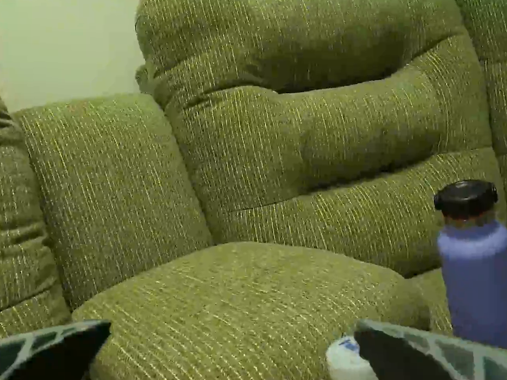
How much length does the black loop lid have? 2.3 inches
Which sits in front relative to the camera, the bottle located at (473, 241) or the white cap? The white cap
